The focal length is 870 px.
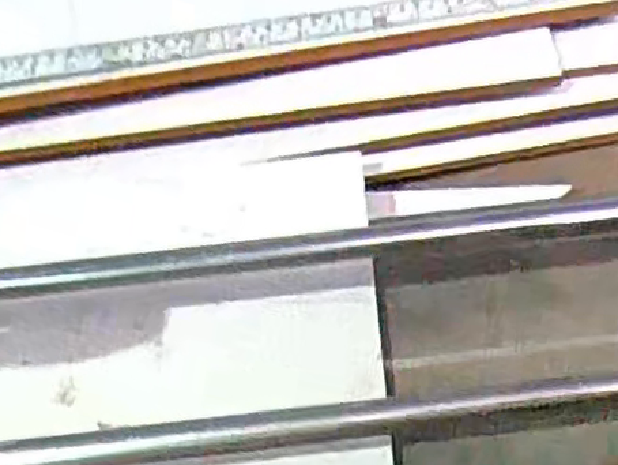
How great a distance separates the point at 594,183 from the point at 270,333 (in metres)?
0.246

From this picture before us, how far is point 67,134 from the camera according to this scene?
1.936 feet

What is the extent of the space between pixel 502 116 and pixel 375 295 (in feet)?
0.504

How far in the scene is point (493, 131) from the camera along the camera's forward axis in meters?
0.572

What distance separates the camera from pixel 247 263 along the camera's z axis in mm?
462

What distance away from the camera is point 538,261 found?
51.2 cm

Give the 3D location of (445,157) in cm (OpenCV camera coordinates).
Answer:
(9.1, -4.9, 57.5)

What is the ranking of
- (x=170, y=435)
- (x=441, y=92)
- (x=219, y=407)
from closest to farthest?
(x=170, y=435)
(x=219, y=407)
(x=441, y=92)

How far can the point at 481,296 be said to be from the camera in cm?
50.9

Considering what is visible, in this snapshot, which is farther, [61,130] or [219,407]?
[61,130]

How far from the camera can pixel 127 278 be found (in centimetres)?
47.2

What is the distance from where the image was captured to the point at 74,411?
1.637 ft

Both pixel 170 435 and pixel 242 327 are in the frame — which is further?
pixel 242 327

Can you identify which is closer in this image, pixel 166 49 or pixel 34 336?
pixel 34 336

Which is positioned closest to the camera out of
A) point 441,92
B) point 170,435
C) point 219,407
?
point 170,435

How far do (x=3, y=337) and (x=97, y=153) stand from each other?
137 millimetres

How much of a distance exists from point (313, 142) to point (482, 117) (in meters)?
0.111

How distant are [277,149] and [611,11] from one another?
0.792ft

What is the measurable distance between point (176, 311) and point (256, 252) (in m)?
0.084

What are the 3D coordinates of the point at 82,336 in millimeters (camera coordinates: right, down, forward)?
(-130, 62, 519)

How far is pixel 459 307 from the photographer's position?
509 mm

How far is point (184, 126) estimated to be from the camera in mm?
583

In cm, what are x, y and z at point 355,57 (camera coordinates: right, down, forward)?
(3.3, -11.2, 58.4)
